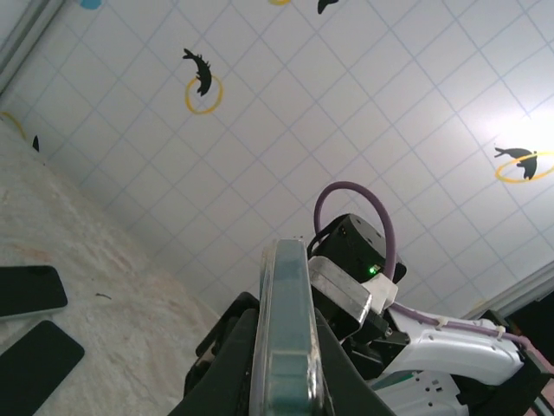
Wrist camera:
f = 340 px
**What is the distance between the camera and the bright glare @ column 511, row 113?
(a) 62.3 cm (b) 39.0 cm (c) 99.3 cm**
a

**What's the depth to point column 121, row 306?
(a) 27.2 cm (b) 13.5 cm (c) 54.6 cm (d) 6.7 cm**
c

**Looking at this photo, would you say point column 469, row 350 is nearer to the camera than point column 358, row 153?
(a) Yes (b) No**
a

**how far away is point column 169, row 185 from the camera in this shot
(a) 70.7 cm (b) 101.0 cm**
a

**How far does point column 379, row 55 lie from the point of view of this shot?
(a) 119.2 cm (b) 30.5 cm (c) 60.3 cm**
c

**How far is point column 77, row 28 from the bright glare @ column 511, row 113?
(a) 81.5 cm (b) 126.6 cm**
a

